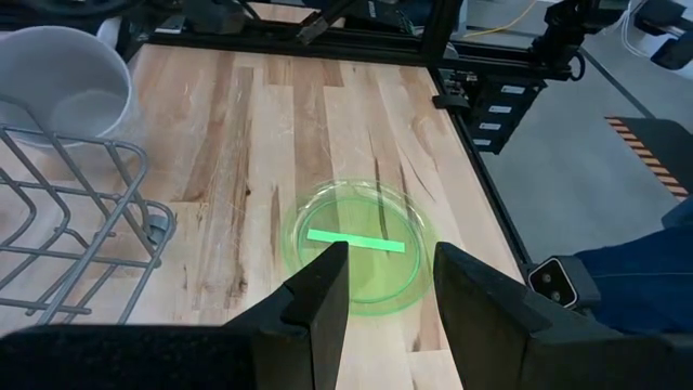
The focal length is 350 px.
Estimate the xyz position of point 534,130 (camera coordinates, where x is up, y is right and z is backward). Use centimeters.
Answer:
(35.3, 95.4, -179.8)

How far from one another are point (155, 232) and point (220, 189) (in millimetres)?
80

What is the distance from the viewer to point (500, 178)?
4.996ft

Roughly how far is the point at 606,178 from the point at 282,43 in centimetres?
171.4

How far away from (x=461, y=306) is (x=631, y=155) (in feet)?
7.357

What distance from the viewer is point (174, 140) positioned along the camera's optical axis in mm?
411

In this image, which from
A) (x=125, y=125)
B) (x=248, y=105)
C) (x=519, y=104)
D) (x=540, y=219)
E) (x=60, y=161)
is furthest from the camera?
(x=540, y=219)

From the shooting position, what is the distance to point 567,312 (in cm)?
6.2

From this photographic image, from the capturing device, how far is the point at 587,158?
1715 mm

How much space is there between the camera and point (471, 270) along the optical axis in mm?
83

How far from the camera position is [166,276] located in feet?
1.009

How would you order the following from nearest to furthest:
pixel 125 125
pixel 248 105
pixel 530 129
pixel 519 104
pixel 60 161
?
pixel 125 125 → pixel 60 161 → pixel 248 105 → pixel 519 104 → pixel 530 129

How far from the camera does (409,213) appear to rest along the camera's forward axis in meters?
0.397

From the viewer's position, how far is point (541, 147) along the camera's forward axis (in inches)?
67.34

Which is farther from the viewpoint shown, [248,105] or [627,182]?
[627,182]

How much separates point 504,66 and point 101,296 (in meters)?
0.676

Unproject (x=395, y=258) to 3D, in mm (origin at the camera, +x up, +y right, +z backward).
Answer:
(-60, 47, -355)

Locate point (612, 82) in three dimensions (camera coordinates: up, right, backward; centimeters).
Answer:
(76.7, 173.9, -229.3)

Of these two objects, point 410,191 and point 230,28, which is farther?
point 410,191

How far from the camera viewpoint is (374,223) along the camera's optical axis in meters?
0.379

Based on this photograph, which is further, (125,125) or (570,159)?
(570,159)

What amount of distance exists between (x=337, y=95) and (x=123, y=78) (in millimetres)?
281

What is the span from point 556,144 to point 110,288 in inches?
76.56
